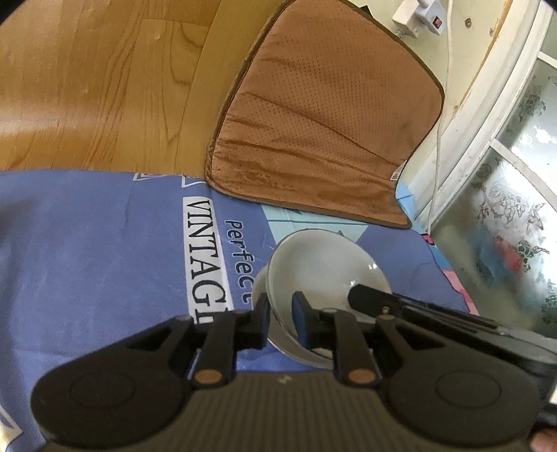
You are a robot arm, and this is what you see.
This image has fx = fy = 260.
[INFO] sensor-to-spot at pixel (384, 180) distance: 481 millimeters.
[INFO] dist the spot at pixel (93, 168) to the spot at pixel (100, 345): 248 millimeters.
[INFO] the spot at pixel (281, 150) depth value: 371 millimeters.
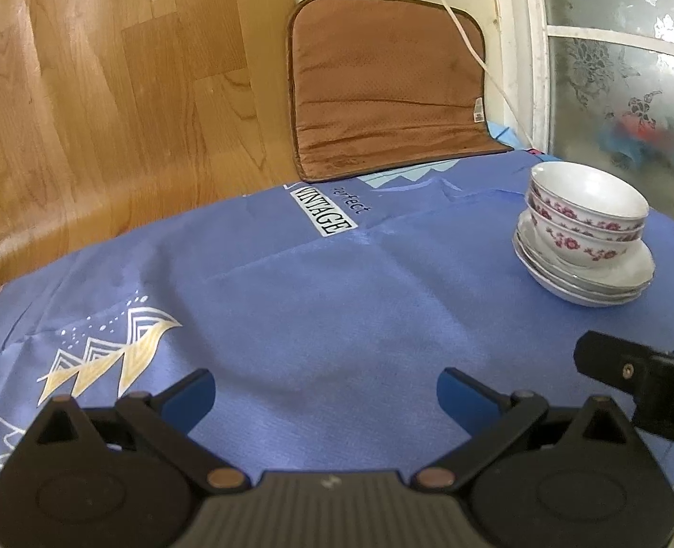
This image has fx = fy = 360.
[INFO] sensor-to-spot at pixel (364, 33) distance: 470 millimeters.
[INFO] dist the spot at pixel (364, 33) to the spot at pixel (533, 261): 463 millimeters.
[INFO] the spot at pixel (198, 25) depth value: 402 millimeters.
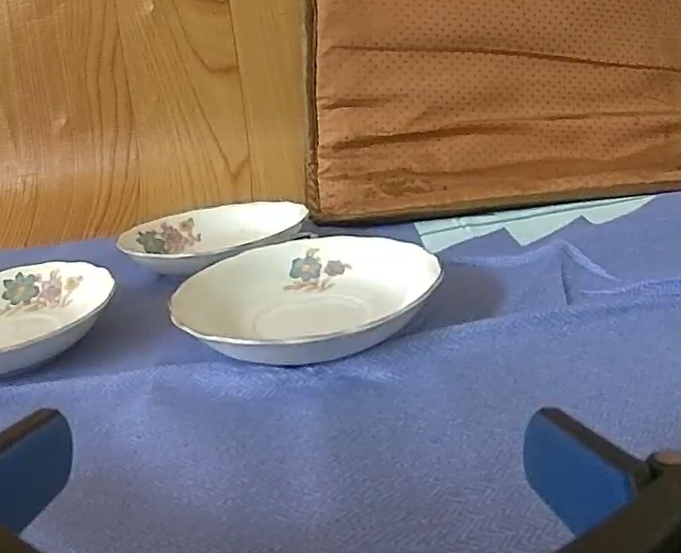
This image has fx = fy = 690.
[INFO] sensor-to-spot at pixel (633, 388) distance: 223 millimeters.
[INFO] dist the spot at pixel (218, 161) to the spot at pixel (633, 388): 390 millimeters.
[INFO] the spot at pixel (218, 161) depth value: 535 millimeters.
